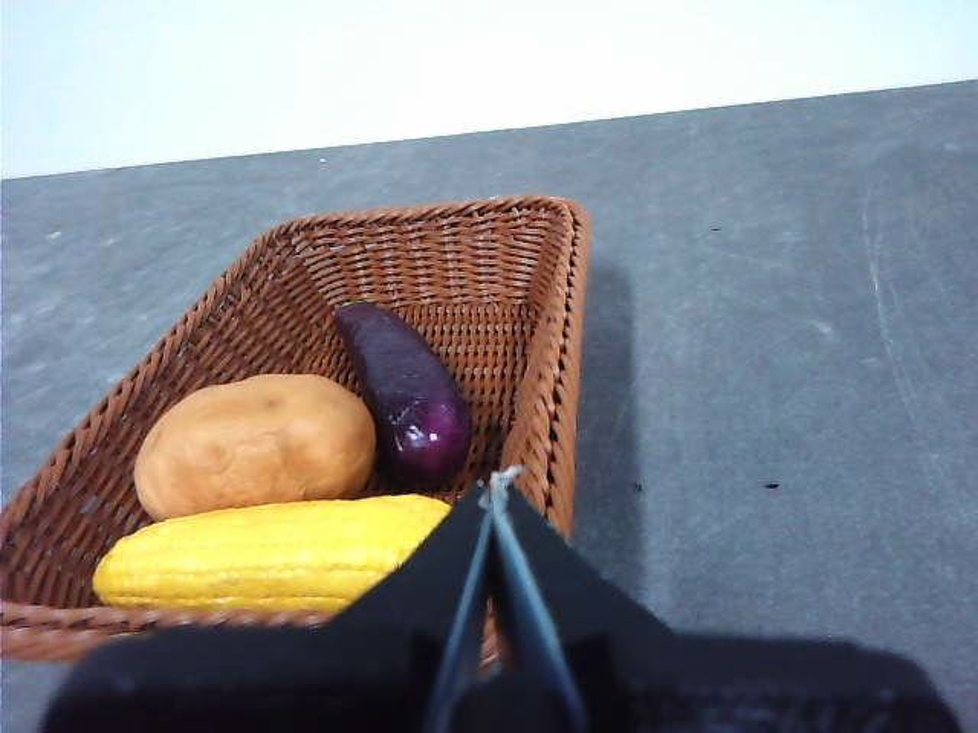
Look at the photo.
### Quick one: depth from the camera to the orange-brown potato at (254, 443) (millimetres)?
Somewhere near 245 millimetres.

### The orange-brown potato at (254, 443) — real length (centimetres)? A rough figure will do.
My estimate is 9 centimetres.

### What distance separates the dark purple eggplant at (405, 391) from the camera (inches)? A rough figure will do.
The camera is 11 inches from the dark purple eggplant at (405, 391).

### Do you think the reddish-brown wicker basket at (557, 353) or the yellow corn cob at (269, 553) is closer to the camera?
The yellow corn cob is nearer.

